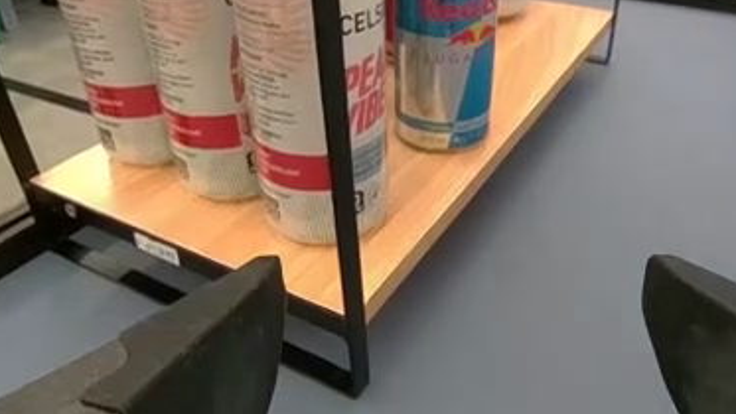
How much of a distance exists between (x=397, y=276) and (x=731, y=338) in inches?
8.00

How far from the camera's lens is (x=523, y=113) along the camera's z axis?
1.262ft

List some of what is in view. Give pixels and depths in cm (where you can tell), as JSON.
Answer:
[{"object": "tall white cans", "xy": [302, 24]}, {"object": "shelf", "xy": [441, 221], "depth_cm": 30.6}, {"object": "blue-and-silver can", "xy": [446, 8], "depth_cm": 29.9}]

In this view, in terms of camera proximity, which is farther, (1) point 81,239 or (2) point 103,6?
(1) point 81,239

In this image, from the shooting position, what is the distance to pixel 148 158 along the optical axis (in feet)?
1.10

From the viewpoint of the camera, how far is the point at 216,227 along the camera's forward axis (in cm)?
30.4

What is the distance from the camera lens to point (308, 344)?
312 mm

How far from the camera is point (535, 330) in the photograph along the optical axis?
0.32 metres

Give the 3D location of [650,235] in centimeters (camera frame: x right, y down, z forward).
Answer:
(16.8, 1.7, 37.2)

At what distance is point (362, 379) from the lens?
0.28 metres

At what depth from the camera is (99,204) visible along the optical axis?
0.32 meters

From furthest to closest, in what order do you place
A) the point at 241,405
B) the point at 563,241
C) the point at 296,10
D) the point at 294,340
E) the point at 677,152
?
1. the point at 677,152
2. the point at 563,241
3. the point at 294,340
4. the point at 296,10
5. the point at 241,405

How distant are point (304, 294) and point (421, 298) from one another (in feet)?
0.28

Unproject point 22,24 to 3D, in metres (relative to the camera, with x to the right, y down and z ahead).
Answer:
(-1.666, -0.885, 3.132)

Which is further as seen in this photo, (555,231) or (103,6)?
(555,231)

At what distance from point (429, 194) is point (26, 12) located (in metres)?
3.57

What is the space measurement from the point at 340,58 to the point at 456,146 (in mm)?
165

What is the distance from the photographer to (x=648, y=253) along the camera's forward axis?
14.11 inches
